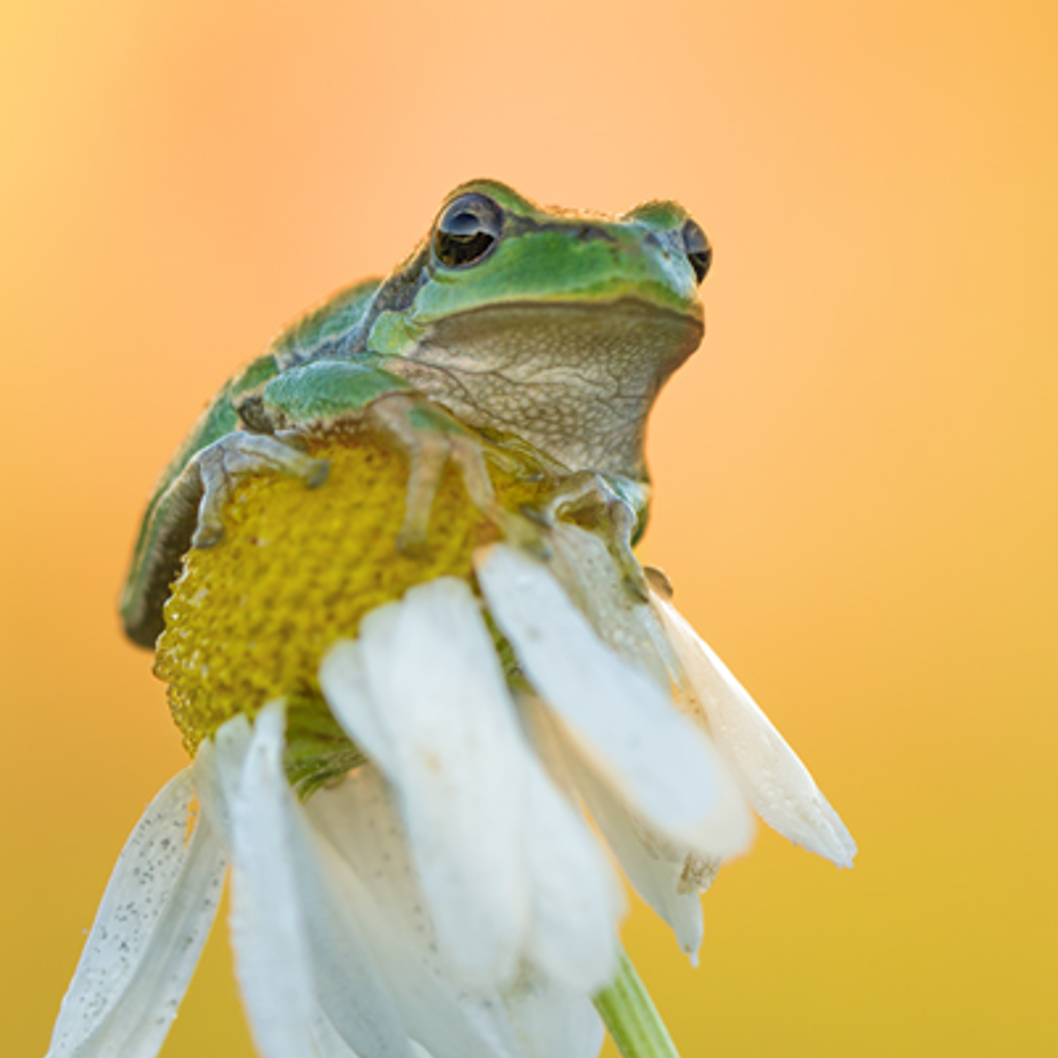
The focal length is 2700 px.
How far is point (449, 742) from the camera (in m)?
0.065
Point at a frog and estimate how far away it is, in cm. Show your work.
Pixel: (455, 381)
Edges: (143, 518), (708, 270)
Span in the image = √((708 - 143)² + (518 - 270)²) = 617 px
True span ≈ 1.8 cm
Depth = focal length × true span / span in the image = 2700 × 1.8 / 617 = 7.9 cm
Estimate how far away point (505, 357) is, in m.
0.079
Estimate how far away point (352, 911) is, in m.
0.072
